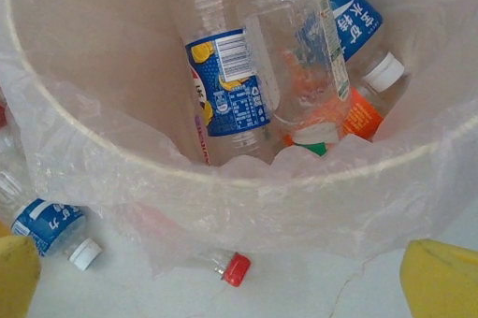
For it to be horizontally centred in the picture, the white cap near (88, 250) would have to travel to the right.
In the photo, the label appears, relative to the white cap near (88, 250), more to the right.
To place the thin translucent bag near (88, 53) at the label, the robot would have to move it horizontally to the right in the image.
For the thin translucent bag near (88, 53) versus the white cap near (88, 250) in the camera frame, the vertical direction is up.
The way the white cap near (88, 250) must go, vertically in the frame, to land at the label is up.
